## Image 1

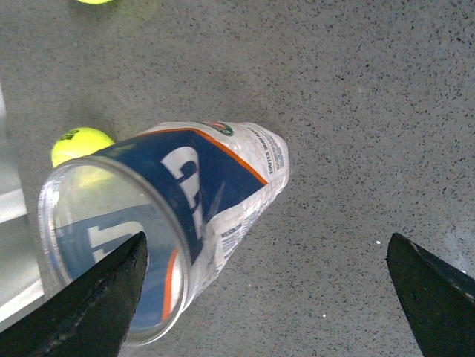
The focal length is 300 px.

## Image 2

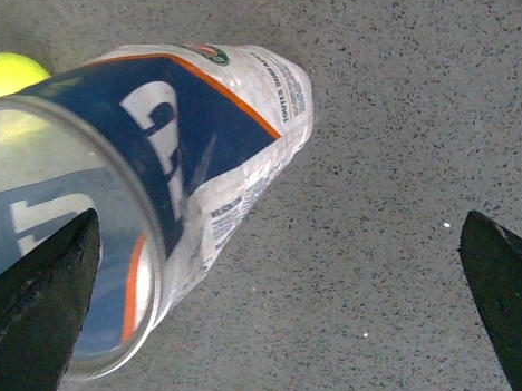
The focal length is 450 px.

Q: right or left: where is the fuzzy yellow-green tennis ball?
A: left
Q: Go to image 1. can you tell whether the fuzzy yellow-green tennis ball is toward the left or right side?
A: left
